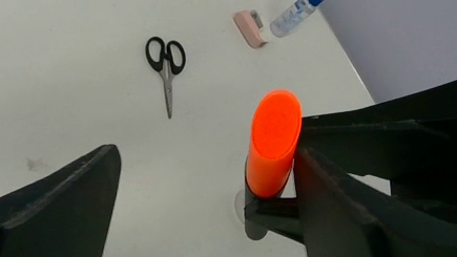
Measured sideways from the fingers, the position of the black-handled scissors seen at x=165, y=64 is 0.072 m left.
Only counting the approach direction, the black-handled scissors seen at x=165, y=64 is forward of the fingertip plane by 0.314 m.
